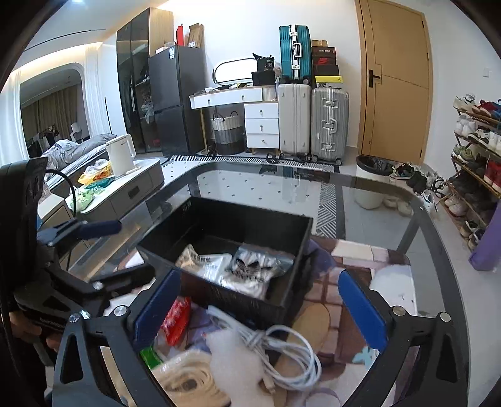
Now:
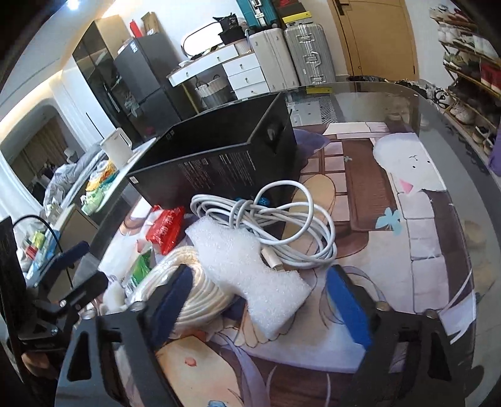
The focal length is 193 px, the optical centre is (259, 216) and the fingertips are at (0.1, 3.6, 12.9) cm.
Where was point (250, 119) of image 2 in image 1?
[271, 230]
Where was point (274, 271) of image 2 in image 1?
[269, 394]
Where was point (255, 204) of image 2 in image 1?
[266, 336]
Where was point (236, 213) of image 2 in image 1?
[251, 343]
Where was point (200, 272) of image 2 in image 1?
[212, 378]
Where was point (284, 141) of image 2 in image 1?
[303, 276]
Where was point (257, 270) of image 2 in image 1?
[257, 392]
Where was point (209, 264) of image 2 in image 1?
[219, 377]
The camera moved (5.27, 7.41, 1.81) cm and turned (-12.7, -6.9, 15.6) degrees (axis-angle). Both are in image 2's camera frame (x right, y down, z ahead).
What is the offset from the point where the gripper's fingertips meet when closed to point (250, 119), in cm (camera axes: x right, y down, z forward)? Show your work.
Match in image 1: (271, 230)
Lens distortion: too large to triangulate
Depth by eye: about 21.6 cm
Right of the camera: about -1.1 cm
Down from the camera: about -12.0 cm
From the fingertips = (right, down, depth) - fingertips = (-1.1, -12.0, 21.6) - (0.1, 3.6, 12.9) = (-1.2, -15.6, 8.7) cm
Between the fingers? no
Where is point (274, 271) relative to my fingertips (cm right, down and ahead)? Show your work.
Match in image 1: (269, 394)
Lens distortion: too large to triangulate
Depth by eye: about 11.1 cm
Right of the camera = (x - centre x) * depth / focal length = (274 - 259) * 11.1 / 193 = 0.9 cm
Down from the camera = (y - centre y) * depth / focal length = (271 - 216) * 11.1 / 193 = 3.2 cm
From the fingertips = (right, down, depth) - fingertips = (0.9, 3.2, 11.1) - (0.1, 3.6, 12.9) = (0.8, -0.4, -1.8) cm
Between the fingers? yes
